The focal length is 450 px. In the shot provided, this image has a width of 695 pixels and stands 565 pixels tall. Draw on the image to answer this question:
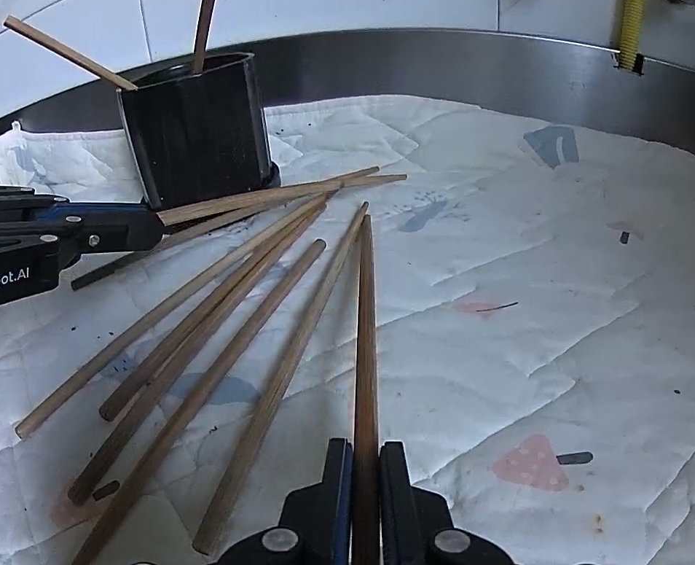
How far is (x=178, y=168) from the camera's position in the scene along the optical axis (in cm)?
28.2

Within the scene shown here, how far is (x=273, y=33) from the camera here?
0.36m

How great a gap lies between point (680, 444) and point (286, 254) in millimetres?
231

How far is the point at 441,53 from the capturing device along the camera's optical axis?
0.34 metres

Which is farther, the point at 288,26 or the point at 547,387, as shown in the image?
the point at 288,26

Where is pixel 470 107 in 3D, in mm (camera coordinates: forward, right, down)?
(355, 103, -152)

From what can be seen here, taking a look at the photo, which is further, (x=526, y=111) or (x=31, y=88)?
(x=31, y=88)

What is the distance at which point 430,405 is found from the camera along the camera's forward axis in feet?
0.55

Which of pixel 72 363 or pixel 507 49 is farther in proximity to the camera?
pixel 507 49

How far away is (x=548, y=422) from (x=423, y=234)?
0.485 ft

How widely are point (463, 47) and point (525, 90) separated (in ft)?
0.21

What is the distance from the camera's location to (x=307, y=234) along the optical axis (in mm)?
285

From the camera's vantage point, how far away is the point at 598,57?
0.31 meters

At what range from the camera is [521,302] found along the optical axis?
21.6cm

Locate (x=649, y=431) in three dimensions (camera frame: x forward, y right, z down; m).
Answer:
(0.143, 0.122, 0.057)

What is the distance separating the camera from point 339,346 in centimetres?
20.2

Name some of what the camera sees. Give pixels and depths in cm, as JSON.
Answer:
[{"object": "loose chopsticks", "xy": [231, 358], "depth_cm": 19.6}, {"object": "quilted cloth", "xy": [578, 305], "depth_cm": 21.0}]

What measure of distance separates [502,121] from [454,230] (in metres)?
0.14
